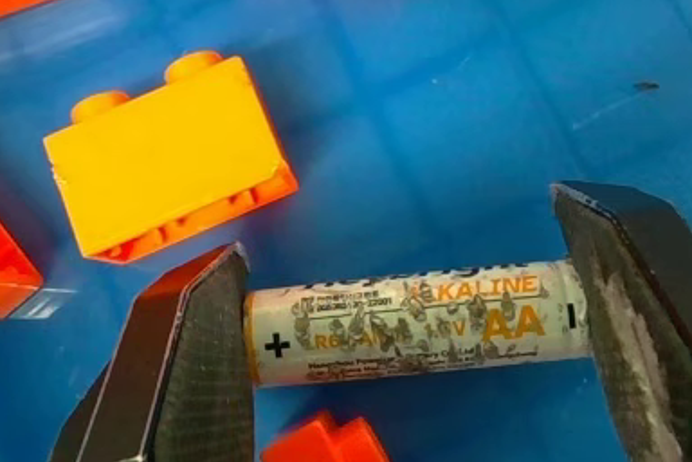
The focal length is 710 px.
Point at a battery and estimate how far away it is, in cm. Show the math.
Pixel: (500, 314)
Edge pixels: (247, 339), (585, 307)
Size in pixels = sqrt((585 - 247)^2 + (339 - 307)^2) = 340 px
Actual size ≈ 4.6 cm
Distance = focal length * actual size / size in pixels = 710 * 4.6 / 340 = 9.6 cm
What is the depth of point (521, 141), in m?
0.114
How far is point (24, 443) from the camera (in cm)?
11.0
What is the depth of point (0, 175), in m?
0.117
